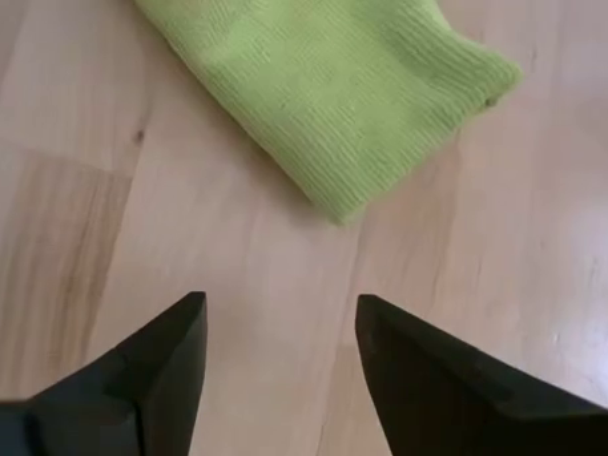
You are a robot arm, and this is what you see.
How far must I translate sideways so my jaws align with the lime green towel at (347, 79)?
Right 24 millimeters
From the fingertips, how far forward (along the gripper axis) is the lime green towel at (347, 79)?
65 millimeters
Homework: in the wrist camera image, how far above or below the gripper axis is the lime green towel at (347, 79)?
Up 56 millimeters
